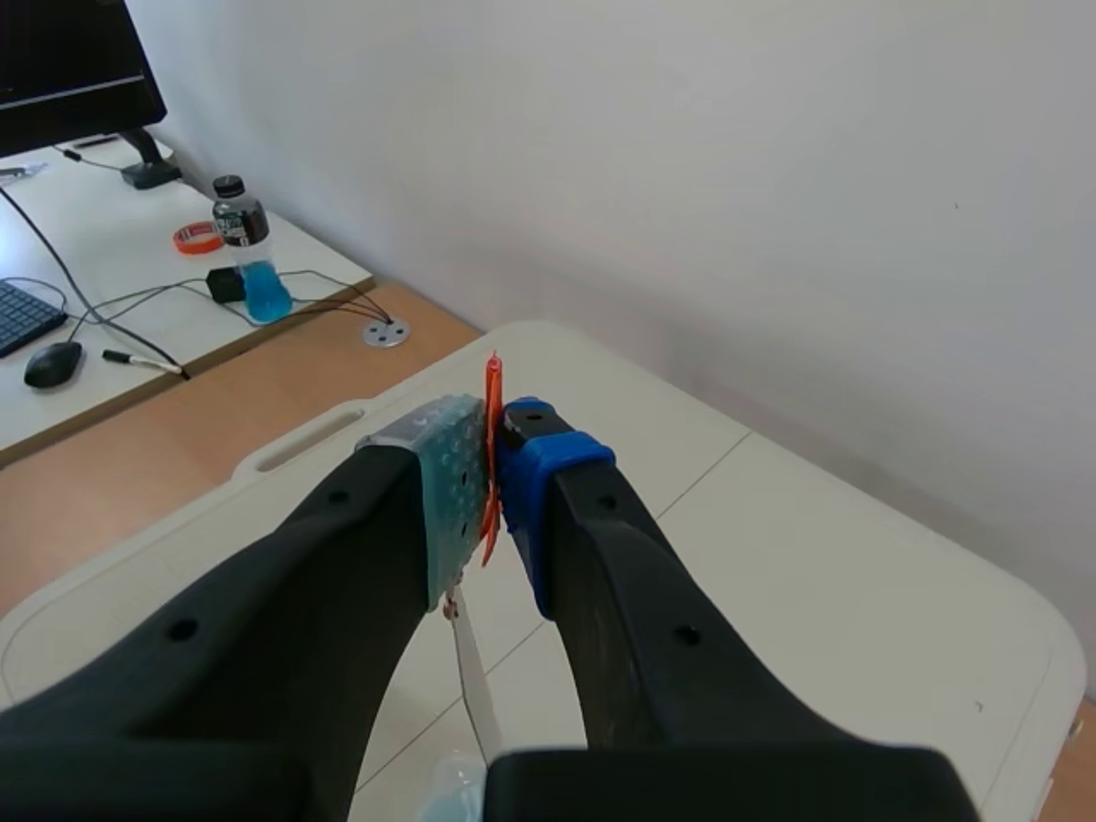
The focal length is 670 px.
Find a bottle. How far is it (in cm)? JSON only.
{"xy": [237, 213], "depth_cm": 95.0}
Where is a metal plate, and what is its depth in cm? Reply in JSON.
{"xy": [379, 334], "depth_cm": 105.8}
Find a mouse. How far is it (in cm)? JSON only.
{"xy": [52, 367], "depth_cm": 95.3}
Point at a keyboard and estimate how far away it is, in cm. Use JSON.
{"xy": [28, 317], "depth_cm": 104.9}
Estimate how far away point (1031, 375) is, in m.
0.540
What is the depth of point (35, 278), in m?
1.155
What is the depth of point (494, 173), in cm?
86.0
